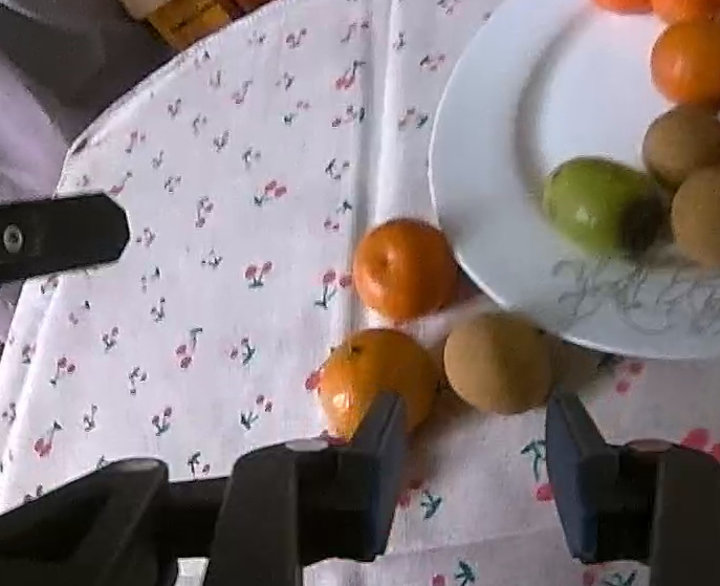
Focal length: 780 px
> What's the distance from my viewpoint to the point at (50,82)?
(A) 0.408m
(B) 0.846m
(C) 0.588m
C
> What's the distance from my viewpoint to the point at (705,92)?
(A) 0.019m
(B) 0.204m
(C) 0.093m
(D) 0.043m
B
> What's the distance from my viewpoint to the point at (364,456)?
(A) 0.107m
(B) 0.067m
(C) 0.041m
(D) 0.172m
A
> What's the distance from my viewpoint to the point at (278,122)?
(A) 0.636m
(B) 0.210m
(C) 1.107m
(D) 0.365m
D
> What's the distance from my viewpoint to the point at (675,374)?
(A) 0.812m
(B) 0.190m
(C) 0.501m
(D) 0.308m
B
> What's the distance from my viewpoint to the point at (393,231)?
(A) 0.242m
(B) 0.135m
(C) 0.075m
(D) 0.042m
A
